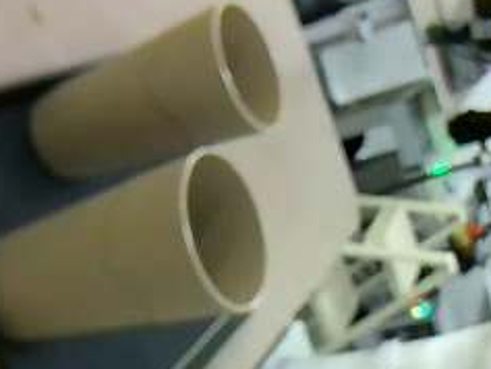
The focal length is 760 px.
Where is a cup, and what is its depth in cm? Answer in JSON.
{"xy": [162, 249], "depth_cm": 35.5}
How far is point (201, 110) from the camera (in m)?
0.43
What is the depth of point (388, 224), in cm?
219.7
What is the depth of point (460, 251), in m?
2.39
